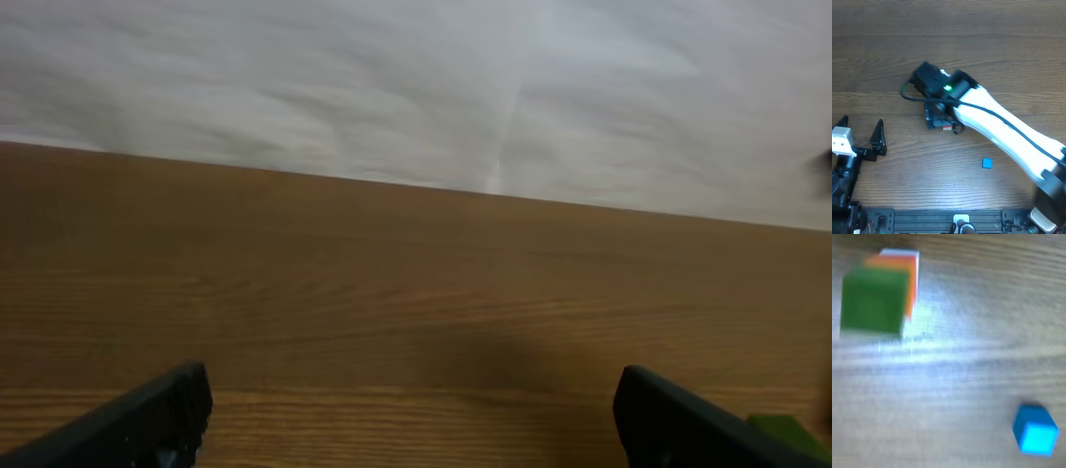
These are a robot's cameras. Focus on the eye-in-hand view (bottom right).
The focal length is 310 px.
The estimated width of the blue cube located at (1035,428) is 4 cm.
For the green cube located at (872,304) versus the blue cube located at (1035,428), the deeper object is the blue cube.
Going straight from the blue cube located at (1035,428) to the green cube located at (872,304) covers 18 cm.
